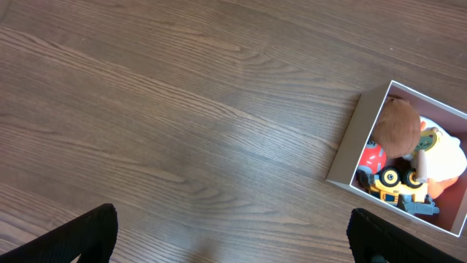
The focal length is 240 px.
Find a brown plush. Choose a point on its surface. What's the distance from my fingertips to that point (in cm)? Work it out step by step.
Where the fingertips would meet: pixel (232, 216), depth ≈ 9.5 cm
Brown plush: pixel (396, 131), depth ≈ 39.1 cm
Ahead = object depth - fingertip depth = 39.1 - 9.5 = 29.6 cm
Right of the fingertips ≈ 27.0 cm
Down from the fingertips ≈ -3.6 cm
Straight-line distance = √(ahead² + right² + down²) = √(29.6² + 27.0² + (-3.6)²) = 40.2 cm
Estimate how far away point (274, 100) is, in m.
0.47
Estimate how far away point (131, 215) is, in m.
0.44
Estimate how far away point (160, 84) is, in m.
0.47
